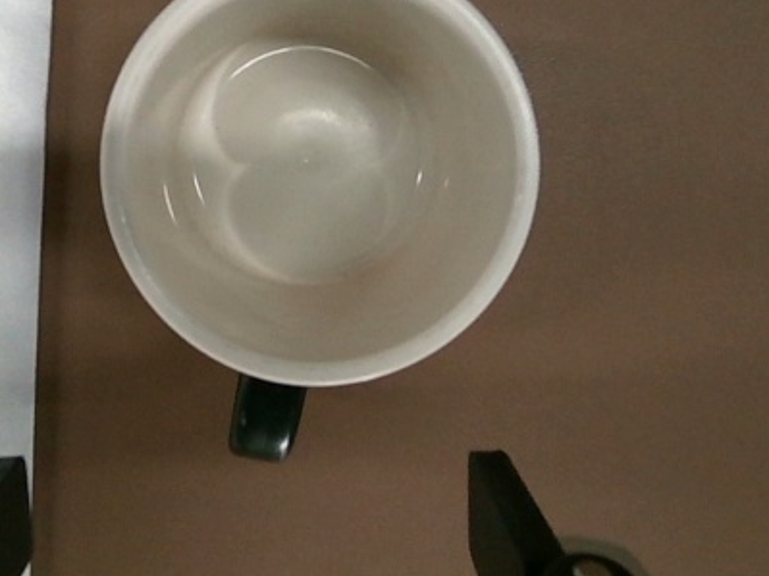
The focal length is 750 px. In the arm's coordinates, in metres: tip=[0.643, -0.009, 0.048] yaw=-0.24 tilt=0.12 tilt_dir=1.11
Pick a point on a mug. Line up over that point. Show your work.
Mug: pixel (399, 228)
Spot straight below the gripper: (256, 394)
Offset right in the image ≈ 0.045 m
Offset up in the image ≈ 0.049 m
Image right, in the arm's axes = (cos(yaw), sin(yaw)) = (cos(-0.24), sin(-0.24)) = (0.971, -0.238)
Image up, in the arm's axes = (-sin(yaw), cos(yaw)) = (0.238, 0.971)
Move = offset right × image right + offset up × image up = 0.045 × (0.971, -0.238) + 0.049 × (0.238, 0.971) = (0.055, 0.037) m
Target = tip + move = (0.643, -0.009) + (0.055, 0.037) = (0.698, 0.028) m
Length of the move = √(0.055² + 0.037²) = 0.066 m
Lined up to begin with (within 0.02 m)? 0.066 ≥ 0.02, so no
